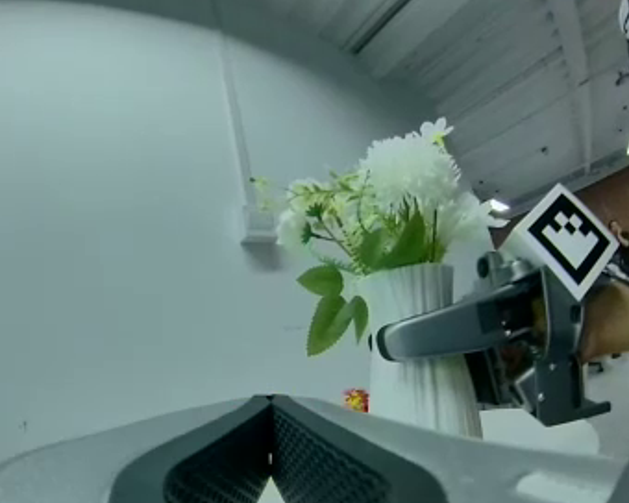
1. What's the camera's distance to the point at column 483, row 320?
15.7 cm
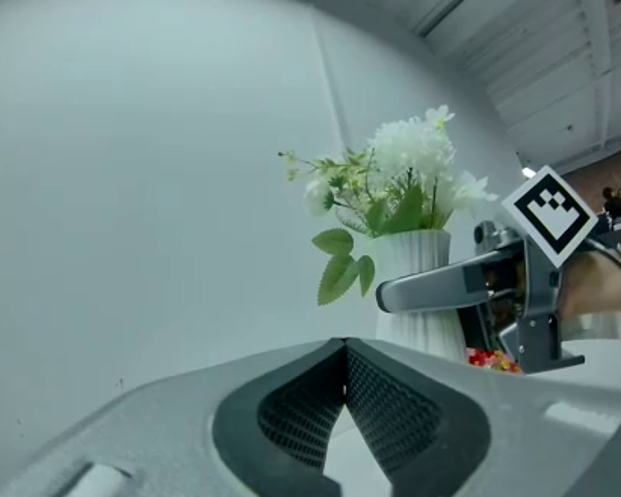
2. What's the camera's distance to the point at column 216, row 129?
34.6 cm
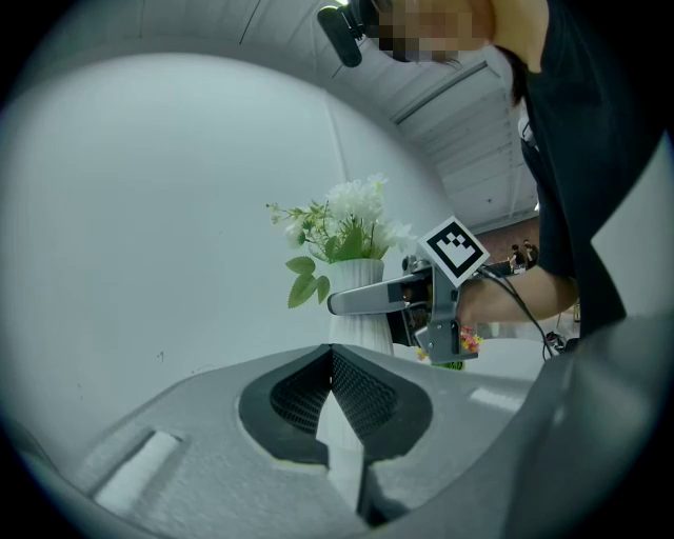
3. What's the camera's distance to the point at column 273, row 313?
31.1 cm
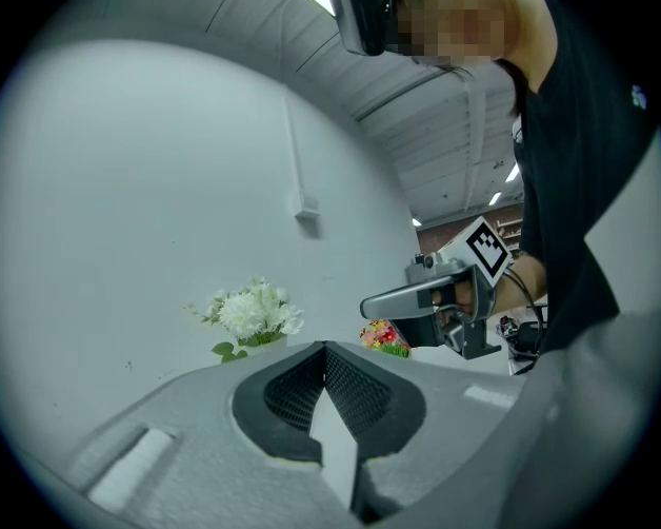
4. What's the camera's distance to the point at column 425, row 287?
14.7 cm
